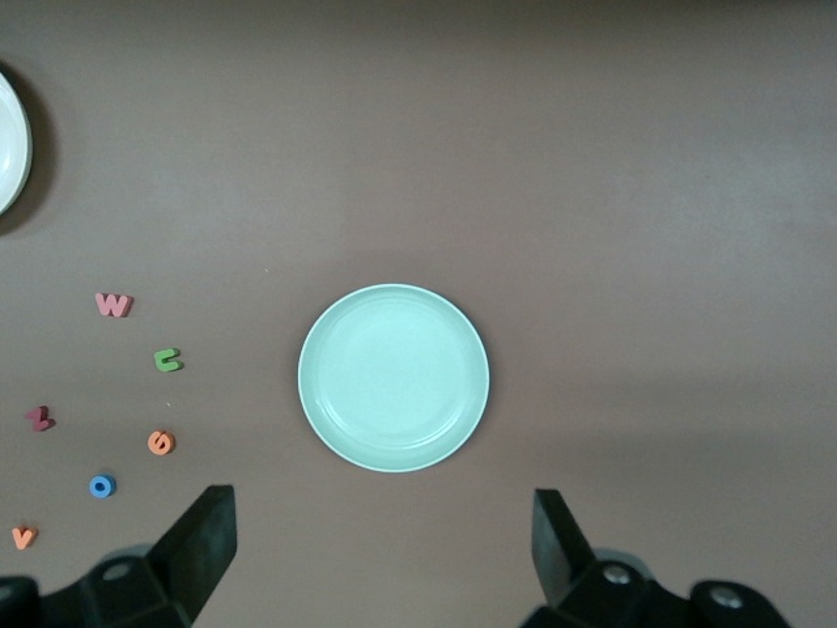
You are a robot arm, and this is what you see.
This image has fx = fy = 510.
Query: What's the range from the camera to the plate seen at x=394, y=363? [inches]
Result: 21.3 in
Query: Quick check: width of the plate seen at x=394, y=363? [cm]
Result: 19.8 cm
